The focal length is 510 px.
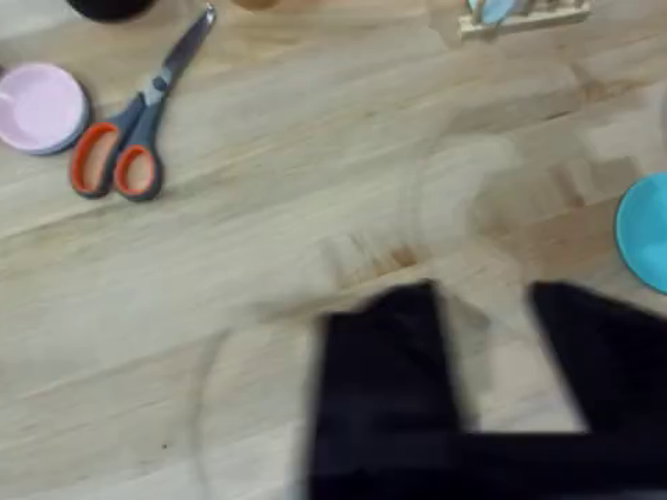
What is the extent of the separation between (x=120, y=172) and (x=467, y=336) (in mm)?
333

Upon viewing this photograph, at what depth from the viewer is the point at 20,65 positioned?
1.597 ft

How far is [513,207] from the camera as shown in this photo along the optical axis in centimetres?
45.2

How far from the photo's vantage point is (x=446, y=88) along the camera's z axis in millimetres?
474

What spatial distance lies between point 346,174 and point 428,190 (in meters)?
0.076

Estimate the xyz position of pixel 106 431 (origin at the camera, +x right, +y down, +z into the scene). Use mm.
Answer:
(-185, 149, 428)

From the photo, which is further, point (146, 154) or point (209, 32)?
point (209, 32)

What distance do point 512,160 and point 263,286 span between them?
254 millimetres

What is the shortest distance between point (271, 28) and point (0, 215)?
0.965 feet

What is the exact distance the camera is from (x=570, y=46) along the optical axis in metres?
0.478

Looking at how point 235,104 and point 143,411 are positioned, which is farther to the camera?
point 235,104

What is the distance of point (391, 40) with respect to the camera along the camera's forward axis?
0.483 m

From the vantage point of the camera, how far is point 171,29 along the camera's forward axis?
0.490 m

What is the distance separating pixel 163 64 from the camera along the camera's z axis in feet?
1.580

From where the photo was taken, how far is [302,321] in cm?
43.9

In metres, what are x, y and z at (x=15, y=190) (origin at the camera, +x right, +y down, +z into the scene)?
(-0.278, -0.052, 0.466)
